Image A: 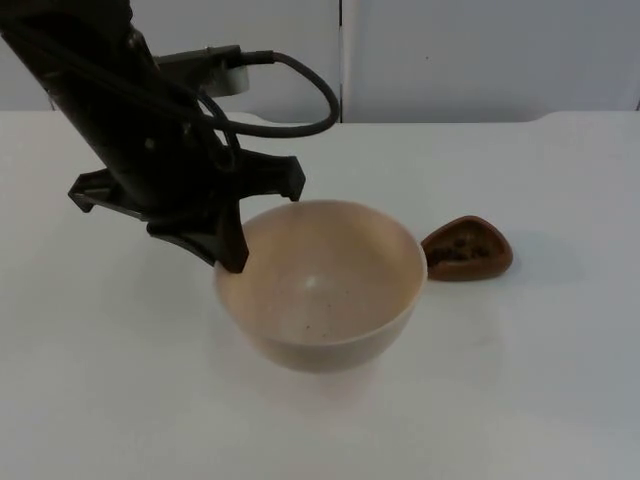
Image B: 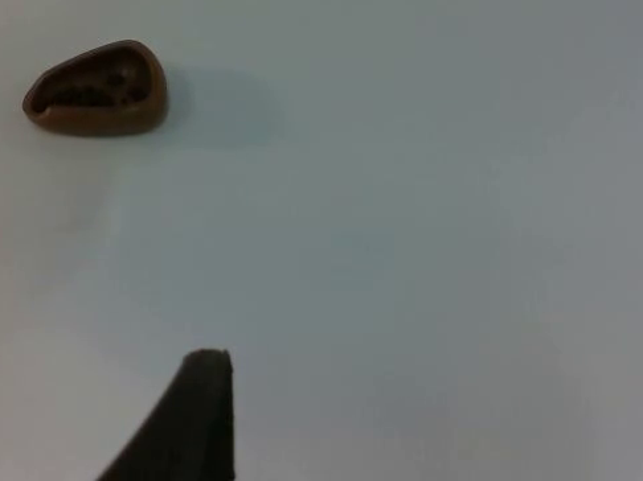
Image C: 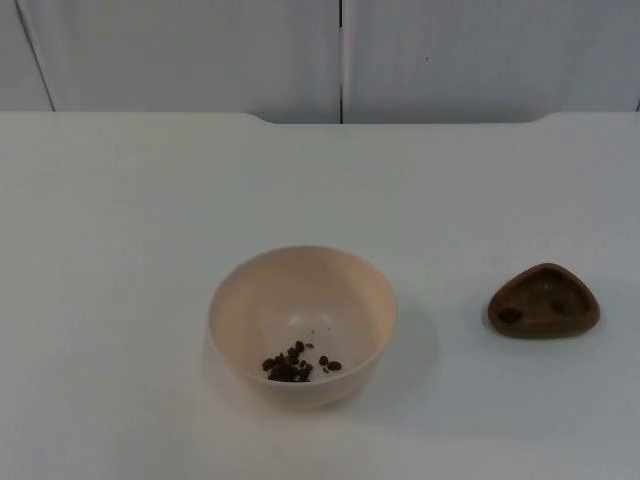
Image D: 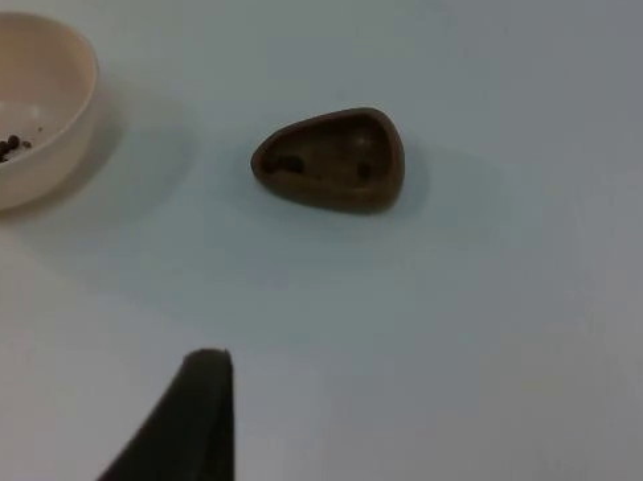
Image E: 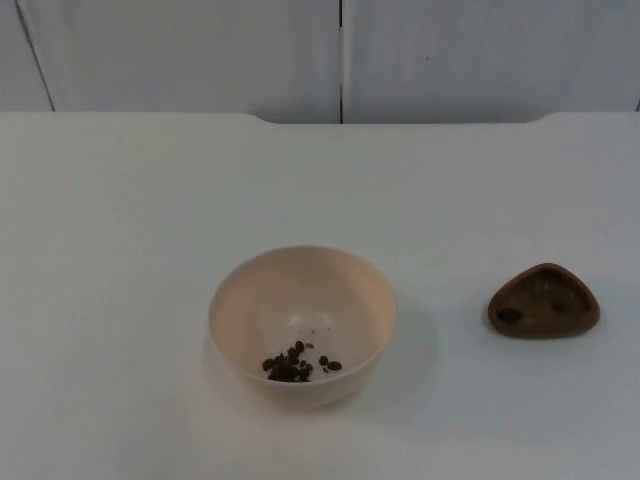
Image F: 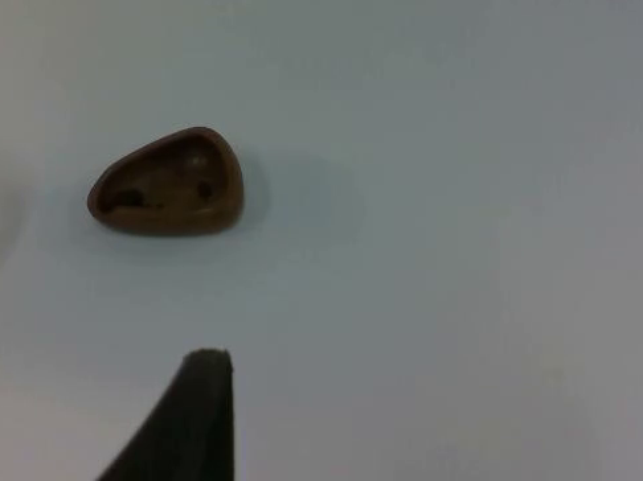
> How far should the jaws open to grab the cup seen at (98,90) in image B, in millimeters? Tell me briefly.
Maybe 59 millimetres.
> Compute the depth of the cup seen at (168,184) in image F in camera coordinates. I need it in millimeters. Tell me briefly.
Maybe 508 millimetres.
